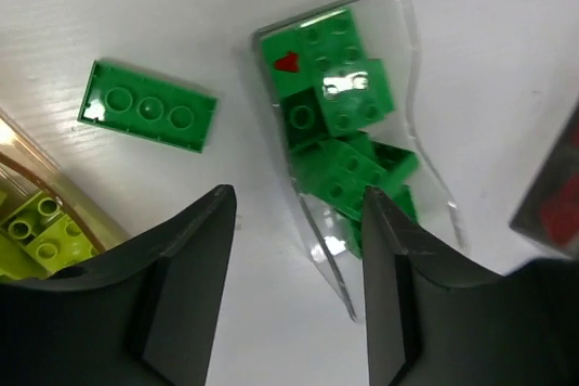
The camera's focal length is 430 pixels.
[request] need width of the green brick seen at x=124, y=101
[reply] 3 centimeters.
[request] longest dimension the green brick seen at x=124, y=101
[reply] 6 centimeters.
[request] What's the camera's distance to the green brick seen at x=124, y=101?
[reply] 22 centimeters.
